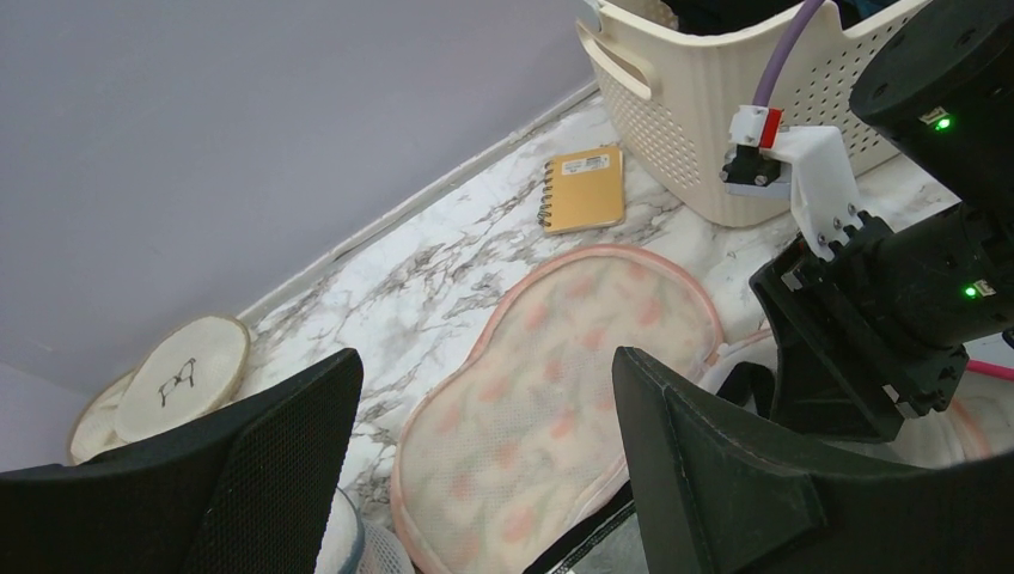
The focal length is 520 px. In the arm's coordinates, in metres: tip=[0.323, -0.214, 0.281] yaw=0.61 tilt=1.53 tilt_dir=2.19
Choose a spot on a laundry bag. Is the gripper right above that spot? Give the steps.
Laundry bag: pixel (549, 359)
Spot straight below the gripper: (637, 543)
Gap right in the picture ~ -0.053 m
Gap up in the picture ~ 0.152 m
Picture right, in the arm's axes = (cos(yaw), sin(yaw)) = (cos(0.61), sin(0.61)) = (0.820, 0.573)
Picture up, in the arm's axes = (-sin(yaw), cos(yaw)) = (-0.573, 0.820)
Move = gap right * picture right + gap up * picture up = -0.053 * (0.820, 0.573) + 0.152 * (-0.573, 0.820) = (-0.131, 0.094) m
Goal = tip + move = (0.323, -0.214) + (-0.131, 0.094) = (0.192, -0.120) m
Length of the move = sqrt((-0.131)**2 + 0.094**2) = 0.161 m
Lined up (within 0.02 m)? 0.161 >= 0.02, so no
